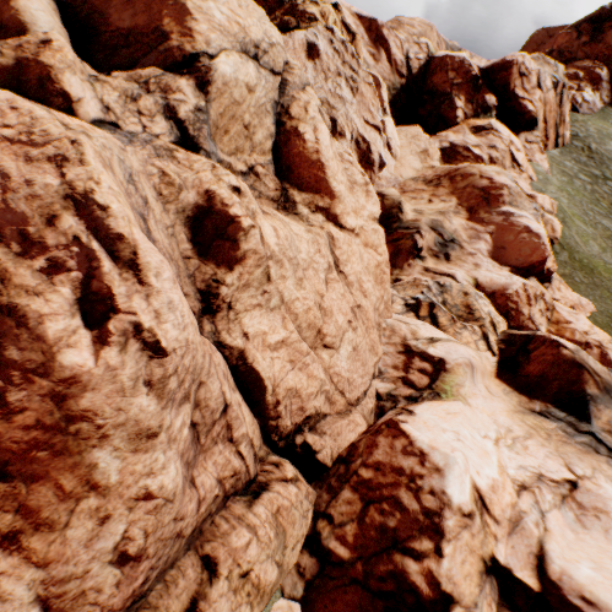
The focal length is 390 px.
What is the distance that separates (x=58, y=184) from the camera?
14.0ft

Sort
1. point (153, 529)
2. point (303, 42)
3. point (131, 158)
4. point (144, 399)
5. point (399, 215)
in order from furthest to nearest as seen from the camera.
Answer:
point (399, 215)
point (303, 42)
point (131, 158)
point (153, 529)
point (144, 399)

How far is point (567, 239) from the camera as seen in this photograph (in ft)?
65.1

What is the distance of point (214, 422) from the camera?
5.57 metres

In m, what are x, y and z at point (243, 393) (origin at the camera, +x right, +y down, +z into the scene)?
(-1.03, 1.48, 6.64)

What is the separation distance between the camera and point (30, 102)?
5226mm

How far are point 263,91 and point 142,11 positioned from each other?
2460 millimetres

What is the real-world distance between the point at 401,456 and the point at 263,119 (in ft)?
24.0

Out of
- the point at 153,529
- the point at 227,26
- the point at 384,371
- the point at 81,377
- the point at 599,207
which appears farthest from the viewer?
the point at 599,207

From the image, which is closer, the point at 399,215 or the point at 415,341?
the point at 415,341

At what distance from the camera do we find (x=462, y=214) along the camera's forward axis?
16.0 metres

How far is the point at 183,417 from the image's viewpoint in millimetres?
4750

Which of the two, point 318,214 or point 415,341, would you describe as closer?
point 318,214

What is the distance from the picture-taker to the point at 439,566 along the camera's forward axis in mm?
5154

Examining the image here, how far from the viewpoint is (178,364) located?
4456 mm

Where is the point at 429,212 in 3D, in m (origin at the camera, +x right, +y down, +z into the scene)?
(5.06, -3.74, 15.78)

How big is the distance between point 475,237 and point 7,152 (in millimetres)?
14571

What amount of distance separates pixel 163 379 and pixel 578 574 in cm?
603

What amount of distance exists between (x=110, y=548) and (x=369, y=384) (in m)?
6.01

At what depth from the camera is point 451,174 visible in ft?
57.8

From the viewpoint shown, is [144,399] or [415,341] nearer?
[144,399]

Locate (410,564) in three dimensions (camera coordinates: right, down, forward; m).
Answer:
(1.46, 3.60, 5.24)

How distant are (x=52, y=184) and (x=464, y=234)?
14.3 m
